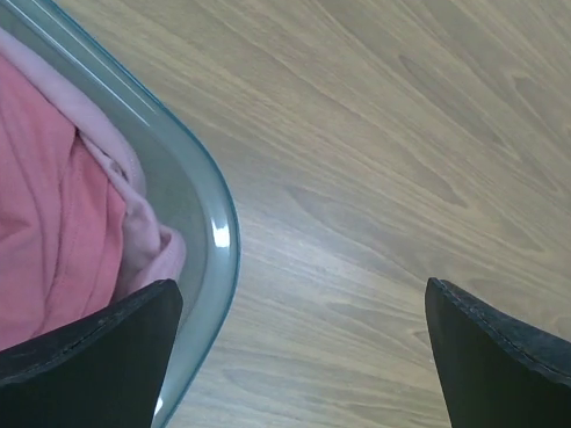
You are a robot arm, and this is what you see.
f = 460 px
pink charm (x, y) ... No pink charm in this image
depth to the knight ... No knight in view
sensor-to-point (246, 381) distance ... 31.4 cm
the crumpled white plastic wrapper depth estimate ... Crumpled white plastic wrapper not found
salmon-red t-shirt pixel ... (15, 222)
